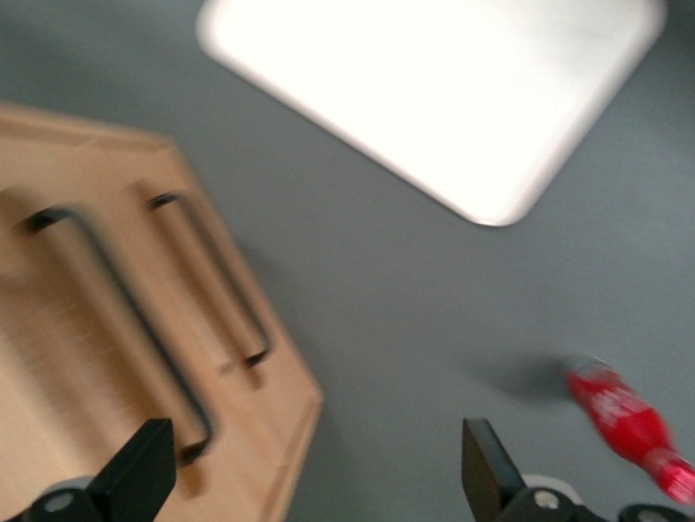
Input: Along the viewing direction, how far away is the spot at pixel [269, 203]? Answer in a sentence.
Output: Judging by eye, the spot at pixel [269, 203] is 21.2 inches from the camera.
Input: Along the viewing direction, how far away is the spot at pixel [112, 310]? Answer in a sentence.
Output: Judging by eye, the spot at pixel [112, 310] is 12.2 inches from the camera.
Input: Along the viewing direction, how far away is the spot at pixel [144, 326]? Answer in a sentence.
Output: Judging by eye, the spot at pixel [144, 326] is 11.9 inches from the camera.
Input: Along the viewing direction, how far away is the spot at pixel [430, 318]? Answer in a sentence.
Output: Judging by eye, the spot at pixel [430, 318] is 21.5 inches from the camera.
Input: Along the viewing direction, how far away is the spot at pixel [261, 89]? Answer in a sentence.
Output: Judging by eye, the spot at pixel [261, 89] is 20.4 inches from the camera.
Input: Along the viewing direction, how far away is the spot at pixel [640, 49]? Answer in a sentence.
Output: Judging by eye, the spot at pixel [640, 49] is 18.8 inches from the camera.
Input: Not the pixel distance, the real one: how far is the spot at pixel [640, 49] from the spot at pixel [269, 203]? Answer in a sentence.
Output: The 3D distance between the spot at pixel [640, 49] and the spot at pixel [269, 203] comes to 15.9 inches.
